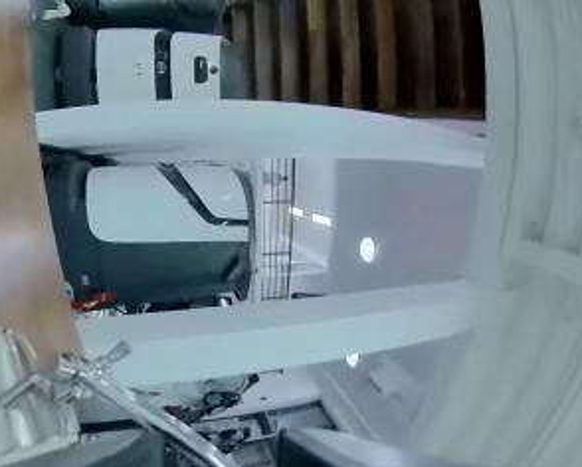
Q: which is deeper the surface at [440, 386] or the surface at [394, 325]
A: The surface at [440, 386] is deeper.
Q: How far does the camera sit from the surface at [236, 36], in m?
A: Looks like 2.46 metres.
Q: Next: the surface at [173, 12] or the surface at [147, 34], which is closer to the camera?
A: Should be the surface at [147, 34].
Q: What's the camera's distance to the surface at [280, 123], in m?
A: It's 1.13 metres away.
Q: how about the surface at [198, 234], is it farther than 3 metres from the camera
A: no
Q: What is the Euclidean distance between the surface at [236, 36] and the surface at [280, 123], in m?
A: Close to 1.94 metres.
